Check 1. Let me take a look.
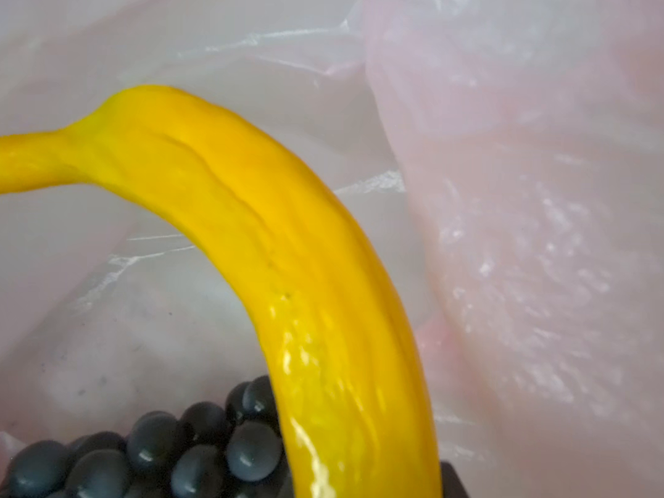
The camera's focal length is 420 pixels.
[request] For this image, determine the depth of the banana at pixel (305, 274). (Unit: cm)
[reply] 6.8
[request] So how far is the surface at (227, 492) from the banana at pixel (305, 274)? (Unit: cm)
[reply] 11.3
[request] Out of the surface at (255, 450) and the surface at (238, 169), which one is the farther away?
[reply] surface at (255, 450)
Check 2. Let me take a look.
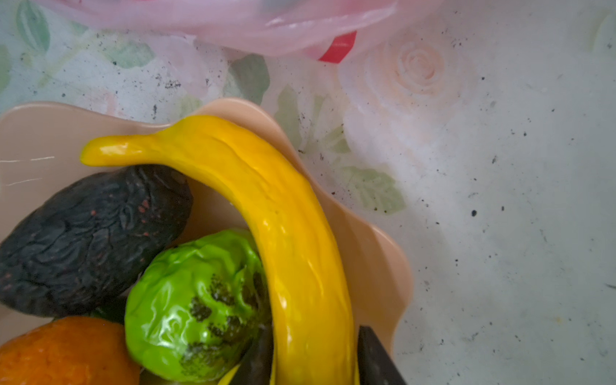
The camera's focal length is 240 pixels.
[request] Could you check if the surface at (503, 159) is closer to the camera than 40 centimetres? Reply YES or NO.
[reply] YES
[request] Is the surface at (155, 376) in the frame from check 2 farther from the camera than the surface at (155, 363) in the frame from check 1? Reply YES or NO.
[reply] NO
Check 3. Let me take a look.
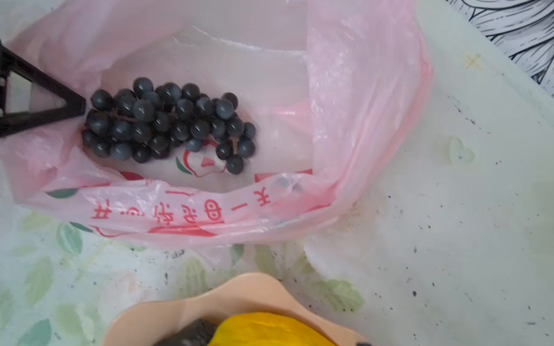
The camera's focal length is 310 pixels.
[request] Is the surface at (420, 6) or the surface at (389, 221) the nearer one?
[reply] surface at (389, 221)
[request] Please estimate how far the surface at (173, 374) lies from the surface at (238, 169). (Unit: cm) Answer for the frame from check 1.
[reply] 16.1
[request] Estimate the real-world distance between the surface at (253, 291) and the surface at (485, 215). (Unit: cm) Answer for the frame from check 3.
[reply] 28.0
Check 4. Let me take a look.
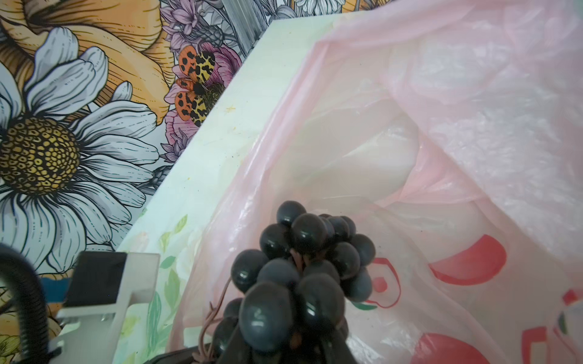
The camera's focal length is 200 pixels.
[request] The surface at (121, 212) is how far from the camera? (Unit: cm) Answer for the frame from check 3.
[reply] 22.5
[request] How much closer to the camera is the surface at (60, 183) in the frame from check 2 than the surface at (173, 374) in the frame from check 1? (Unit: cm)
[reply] 7.4
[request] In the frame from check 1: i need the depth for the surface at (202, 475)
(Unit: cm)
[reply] 14.5
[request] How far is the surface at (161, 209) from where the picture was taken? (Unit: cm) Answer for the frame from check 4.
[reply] 34.9
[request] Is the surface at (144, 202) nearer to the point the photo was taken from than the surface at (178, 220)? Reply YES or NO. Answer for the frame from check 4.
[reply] NO
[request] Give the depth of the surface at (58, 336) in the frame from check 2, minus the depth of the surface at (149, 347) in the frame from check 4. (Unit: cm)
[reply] -16.3
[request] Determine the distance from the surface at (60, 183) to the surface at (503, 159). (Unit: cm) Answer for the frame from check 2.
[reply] 28.2
